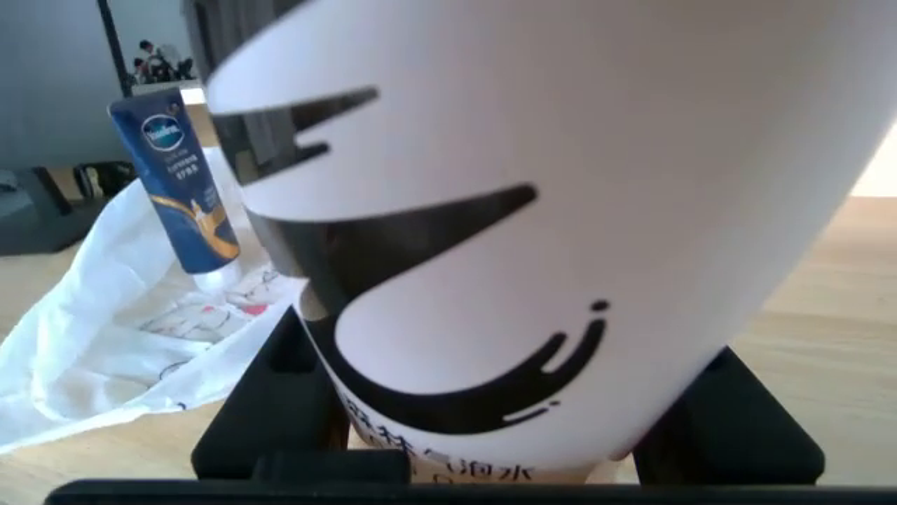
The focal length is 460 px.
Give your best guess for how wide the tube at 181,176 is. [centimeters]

5.9 cm

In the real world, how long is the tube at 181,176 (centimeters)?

19.3 cm

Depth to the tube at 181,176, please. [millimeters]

422 mm

